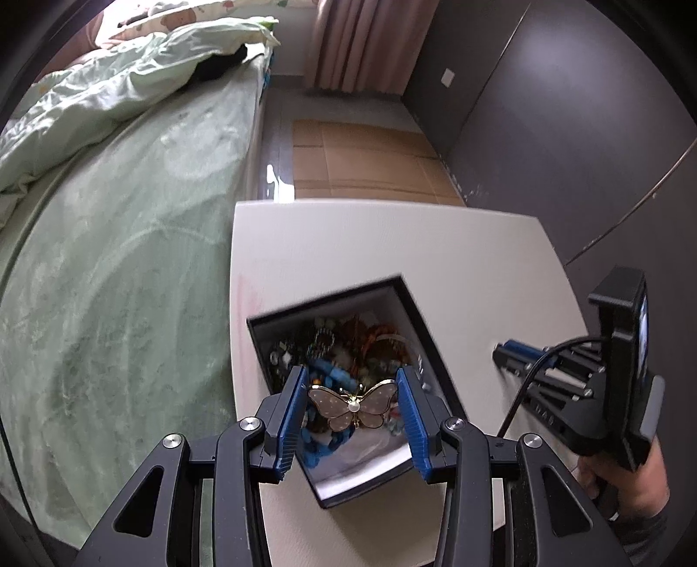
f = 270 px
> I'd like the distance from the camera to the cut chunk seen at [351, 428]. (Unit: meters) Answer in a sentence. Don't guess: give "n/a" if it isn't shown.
n/a
